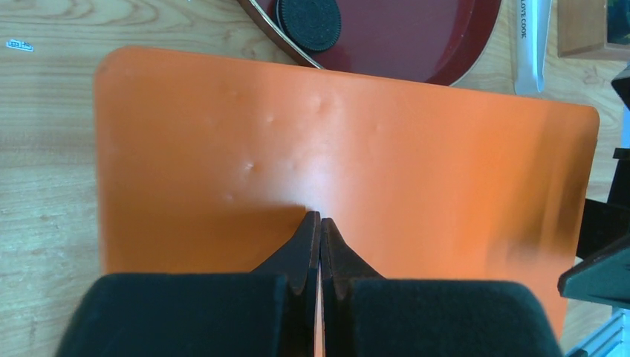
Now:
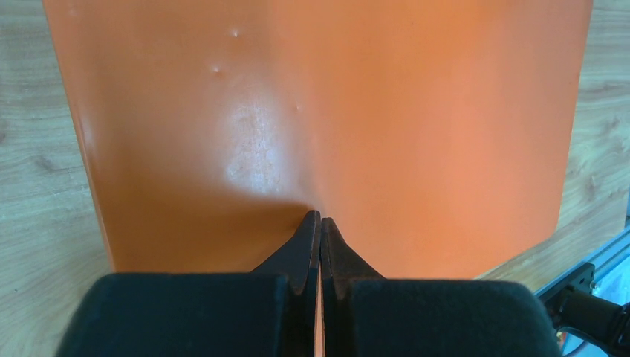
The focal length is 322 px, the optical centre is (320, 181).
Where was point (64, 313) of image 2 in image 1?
out of view
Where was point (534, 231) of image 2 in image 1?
hidden
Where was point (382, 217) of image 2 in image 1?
hidden
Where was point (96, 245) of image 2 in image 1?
hidden
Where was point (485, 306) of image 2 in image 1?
on the gripper
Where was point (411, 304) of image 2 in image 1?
on the gripper
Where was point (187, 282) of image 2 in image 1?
on the gripper
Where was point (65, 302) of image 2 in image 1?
out of view
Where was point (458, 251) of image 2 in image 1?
hidden
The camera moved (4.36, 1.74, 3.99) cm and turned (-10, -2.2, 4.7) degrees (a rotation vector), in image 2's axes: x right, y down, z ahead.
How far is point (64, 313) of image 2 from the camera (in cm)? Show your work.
Match in image 1: out of view, so can't triangulate
Depth ≈ 16.0 cm
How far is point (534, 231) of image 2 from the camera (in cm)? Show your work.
Match in image 1: hidden, so can't triangulate
Depth ≈ 26.2 cm
